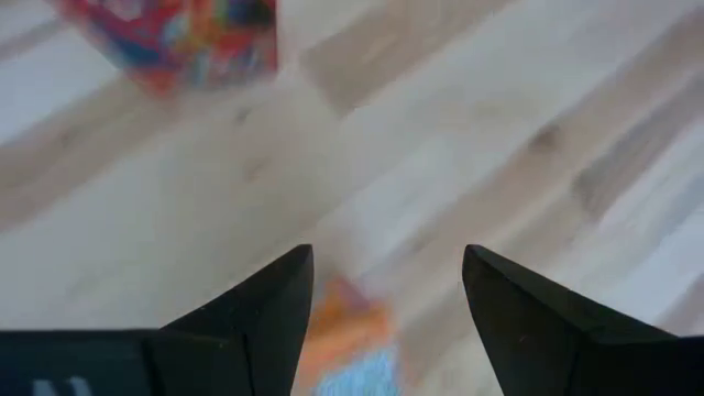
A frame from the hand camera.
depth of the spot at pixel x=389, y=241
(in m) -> 0.229 m
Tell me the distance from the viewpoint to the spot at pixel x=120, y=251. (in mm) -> 197 mm
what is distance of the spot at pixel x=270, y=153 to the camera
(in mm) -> 214 mm
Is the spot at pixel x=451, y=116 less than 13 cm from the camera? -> no
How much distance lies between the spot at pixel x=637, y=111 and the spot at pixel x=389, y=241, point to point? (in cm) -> 21.4 cm
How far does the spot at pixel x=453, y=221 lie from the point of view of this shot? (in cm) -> 23.8 cm
